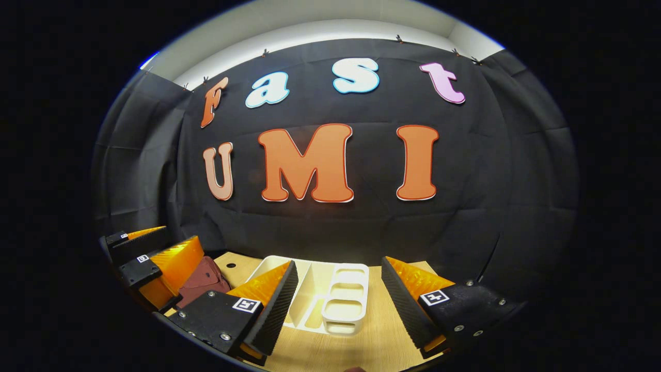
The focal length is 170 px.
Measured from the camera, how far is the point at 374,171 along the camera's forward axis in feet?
1.916

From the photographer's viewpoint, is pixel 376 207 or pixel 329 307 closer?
pixel 329 307

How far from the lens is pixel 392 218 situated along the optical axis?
2.017 feet

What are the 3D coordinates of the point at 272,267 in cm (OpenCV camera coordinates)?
(-20.9, 31.1, 49.9)

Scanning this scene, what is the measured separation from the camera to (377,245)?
0.659 meters

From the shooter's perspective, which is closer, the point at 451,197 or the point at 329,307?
the point at 329,307

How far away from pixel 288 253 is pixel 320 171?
1.595ft

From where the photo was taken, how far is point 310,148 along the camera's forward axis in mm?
602

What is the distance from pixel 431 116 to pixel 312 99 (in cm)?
49.2

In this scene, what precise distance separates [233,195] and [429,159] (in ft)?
2.922

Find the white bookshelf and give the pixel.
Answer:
(341, 302)

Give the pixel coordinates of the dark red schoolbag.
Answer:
[206, 281]

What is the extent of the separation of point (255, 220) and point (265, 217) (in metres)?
0.068

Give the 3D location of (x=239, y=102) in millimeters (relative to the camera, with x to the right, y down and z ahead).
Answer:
(-474, -517, 636)

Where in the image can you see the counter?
(361,351)

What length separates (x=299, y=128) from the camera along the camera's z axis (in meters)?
0.605

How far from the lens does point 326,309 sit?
13.05 inches

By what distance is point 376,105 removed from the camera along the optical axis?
0.541 m

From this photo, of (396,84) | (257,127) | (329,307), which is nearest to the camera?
(329,307)

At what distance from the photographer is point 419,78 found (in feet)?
1.583
